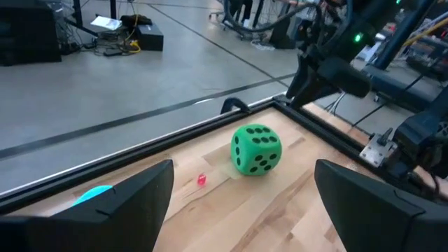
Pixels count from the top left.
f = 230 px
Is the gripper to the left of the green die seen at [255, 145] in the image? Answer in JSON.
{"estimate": true}
